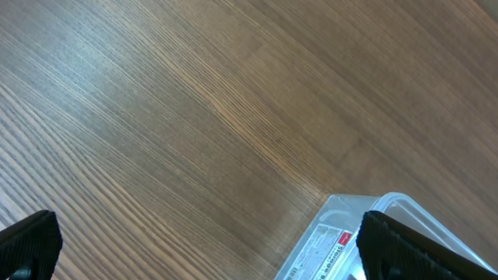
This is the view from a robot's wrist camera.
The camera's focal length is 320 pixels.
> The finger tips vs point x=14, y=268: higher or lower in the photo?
higher
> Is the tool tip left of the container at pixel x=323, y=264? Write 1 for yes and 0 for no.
1
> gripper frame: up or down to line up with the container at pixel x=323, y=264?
down
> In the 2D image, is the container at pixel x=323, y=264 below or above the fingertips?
below
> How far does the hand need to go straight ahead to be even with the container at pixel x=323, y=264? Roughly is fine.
approx. 117 mm
